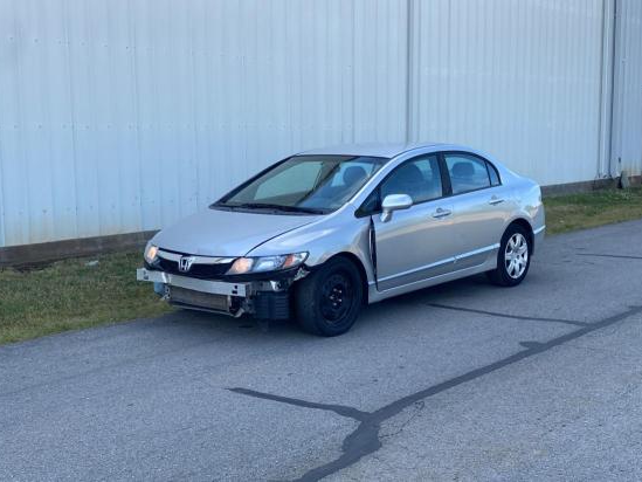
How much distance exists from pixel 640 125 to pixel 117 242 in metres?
16.9

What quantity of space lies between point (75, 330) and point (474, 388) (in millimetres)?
3744

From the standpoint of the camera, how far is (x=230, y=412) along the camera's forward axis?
5712mm

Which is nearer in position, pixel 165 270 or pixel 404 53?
pixel 165 270

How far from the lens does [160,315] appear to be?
27.8ft

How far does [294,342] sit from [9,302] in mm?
3204

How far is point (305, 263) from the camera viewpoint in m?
7.21

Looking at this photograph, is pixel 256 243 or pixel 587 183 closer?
pixel 256 243

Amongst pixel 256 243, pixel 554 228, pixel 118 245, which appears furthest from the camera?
pixel 554 228

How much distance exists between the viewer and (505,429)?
532 centimetres

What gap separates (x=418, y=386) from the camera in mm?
6206

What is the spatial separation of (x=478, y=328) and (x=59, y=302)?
4178mm

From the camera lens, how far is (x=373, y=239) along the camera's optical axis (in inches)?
307

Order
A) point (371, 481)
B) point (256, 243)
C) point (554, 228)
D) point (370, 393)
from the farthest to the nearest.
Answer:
point (554, 228), point (256, 243), point (370, 393), point (371, 481)

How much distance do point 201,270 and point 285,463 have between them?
273 cm

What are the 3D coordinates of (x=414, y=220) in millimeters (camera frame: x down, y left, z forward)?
(-192, -877, 8240)

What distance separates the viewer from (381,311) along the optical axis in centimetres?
862

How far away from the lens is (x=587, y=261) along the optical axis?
11477mm

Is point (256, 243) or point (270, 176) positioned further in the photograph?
point (270, 176)

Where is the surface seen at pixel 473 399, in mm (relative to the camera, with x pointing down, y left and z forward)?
(1065, -1022, 5908)

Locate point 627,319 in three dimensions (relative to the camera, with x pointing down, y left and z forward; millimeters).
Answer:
(729, -2829, 8112)

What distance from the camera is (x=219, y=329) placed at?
7.90 meters

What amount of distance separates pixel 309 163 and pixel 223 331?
2.13m
